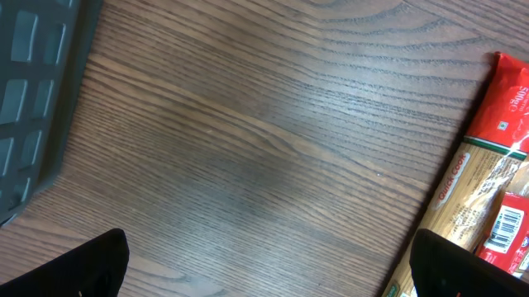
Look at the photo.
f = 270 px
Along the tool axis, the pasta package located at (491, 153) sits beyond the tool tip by 10 centimeters.
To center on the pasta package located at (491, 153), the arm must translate right.
